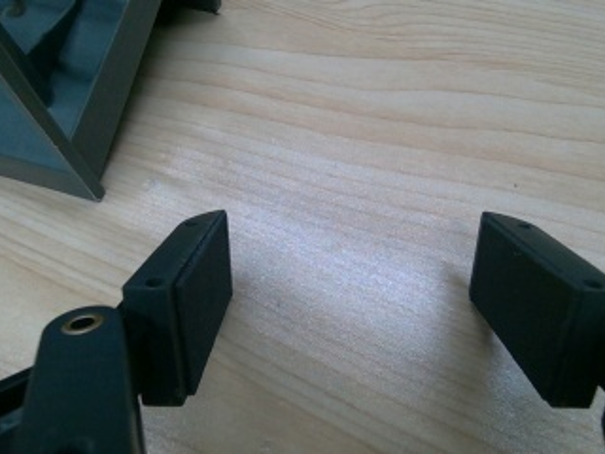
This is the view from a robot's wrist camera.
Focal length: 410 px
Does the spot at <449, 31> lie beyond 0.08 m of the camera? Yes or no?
yes
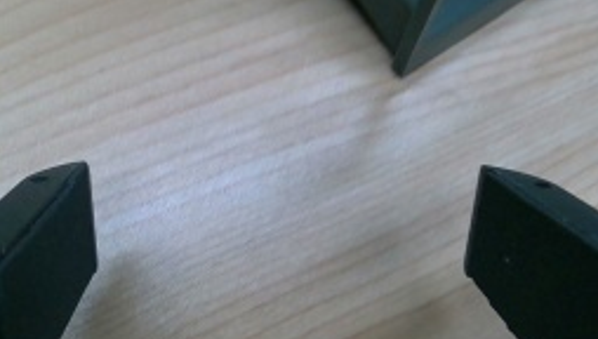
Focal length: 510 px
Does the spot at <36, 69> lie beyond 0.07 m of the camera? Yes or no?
yes
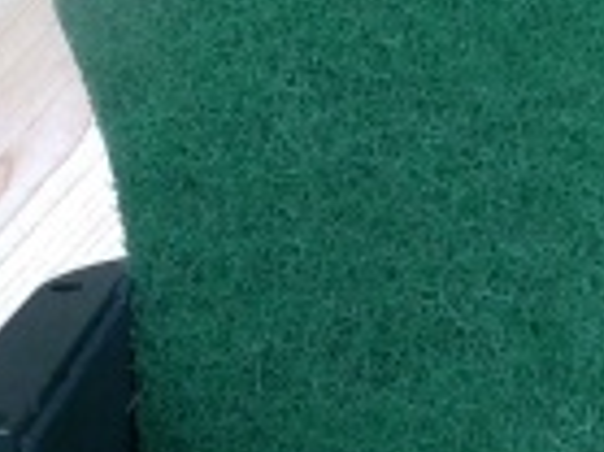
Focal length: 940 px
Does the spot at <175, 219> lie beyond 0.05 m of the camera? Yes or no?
yes
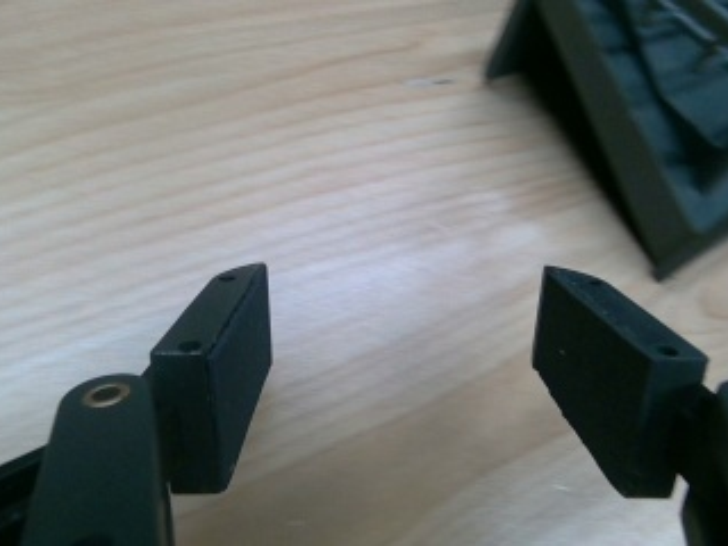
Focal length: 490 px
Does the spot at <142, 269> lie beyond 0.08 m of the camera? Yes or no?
yes
